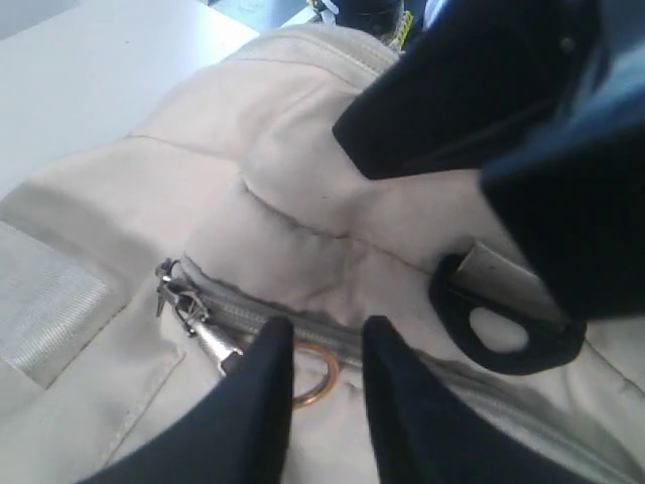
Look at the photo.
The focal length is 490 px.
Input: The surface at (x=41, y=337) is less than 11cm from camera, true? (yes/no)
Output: no
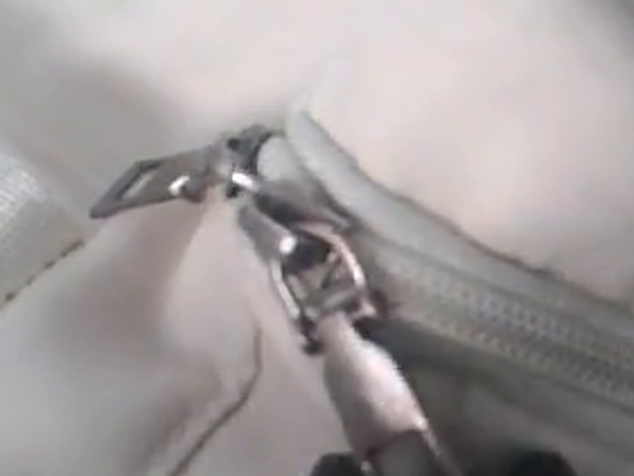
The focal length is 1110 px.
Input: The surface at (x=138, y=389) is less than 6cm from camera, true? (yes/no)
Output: no
